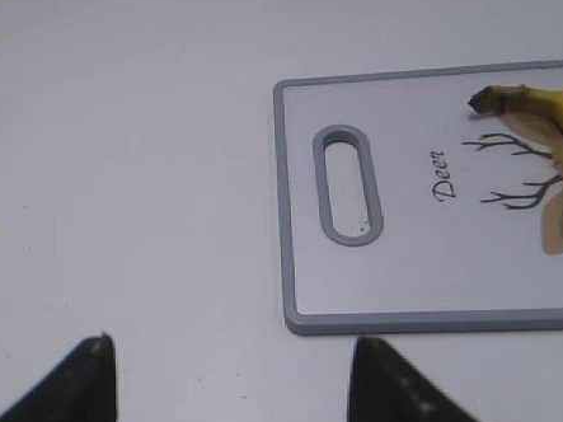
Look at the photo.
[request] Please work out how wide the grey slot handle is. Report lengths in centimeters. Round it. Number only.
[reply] 4
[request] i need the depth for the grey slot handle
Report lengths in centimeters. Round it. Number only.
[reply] 46
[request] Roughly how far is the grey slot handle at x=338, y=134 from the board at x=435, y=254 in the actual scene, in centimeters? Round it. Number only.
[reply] 12
